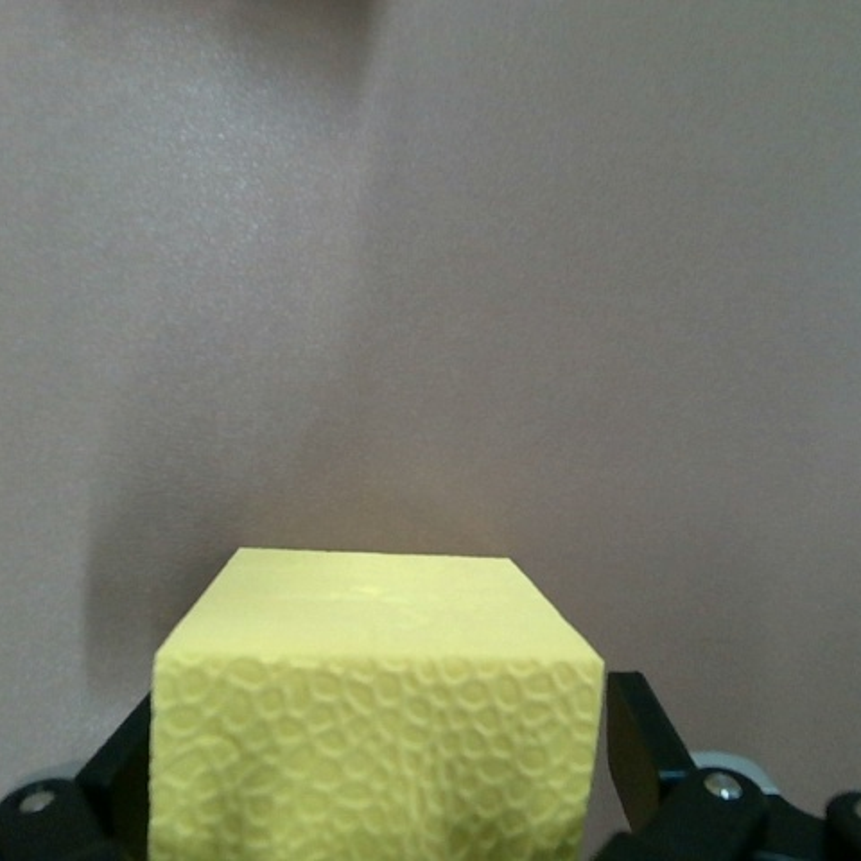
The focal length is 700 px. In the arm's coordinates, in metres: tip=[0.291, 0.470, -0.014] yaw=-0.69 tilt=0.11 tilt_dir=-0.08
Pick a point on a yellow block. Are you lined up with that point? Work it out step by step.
Yellow block: pixel (363, 707)
Going straight down, the gripper lands at: (403, 686)
Gap right in the picture ≈ -0.008 m
Gap up in the picture ≈ 0.027 m (as if seen from straight overhead; perspective puts the point's pixel below the landing spot)
Picture right, in the arm's axes = (cos(yaw), sin(yaw)) = (cos(-0.69), sin(-0.69)) = (0.771, -0.637)
Picture up, in the arm's axes = (-sin(yaw), cos(yaw)) = (0.637, 0.771)
Move = gap right × picture right + gap up × picture up = -0.008 × (0.771, -0.637) + 0.027 × (0.637, 0.771) = (0.011, 0.026) m
New position = tip + move = (0.291, 0.470) + (0.011, 0.026) = (0.302, 0.496) m
Distance to move = √(0.011² + 0.026²) = 0.028 m
Lined up (within 0.02 m)? 0.028 ≥ 0.02, so no
